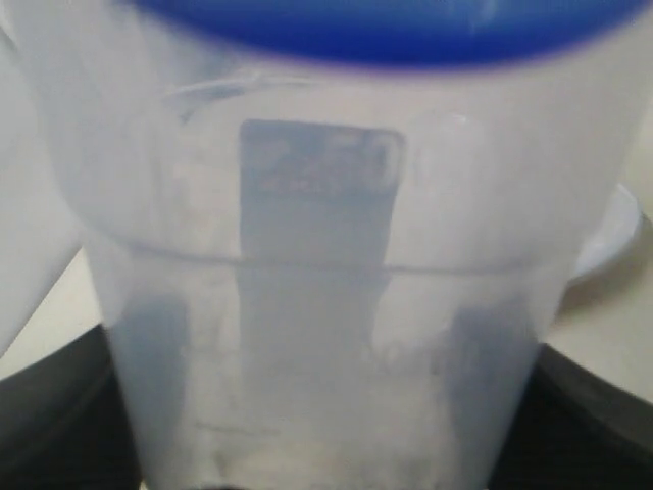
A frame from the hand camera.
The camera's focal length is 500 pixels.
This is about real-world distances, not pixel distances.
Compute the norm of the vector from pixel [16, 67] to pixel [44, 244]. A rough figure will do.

roughly 244 mm

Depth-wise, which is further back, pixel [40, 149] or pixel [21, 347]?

pixel [40, 149]

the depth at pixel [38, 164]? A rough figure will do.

roughly 607 mm

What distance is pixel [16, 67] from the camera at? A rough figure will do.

roughly 640 mm

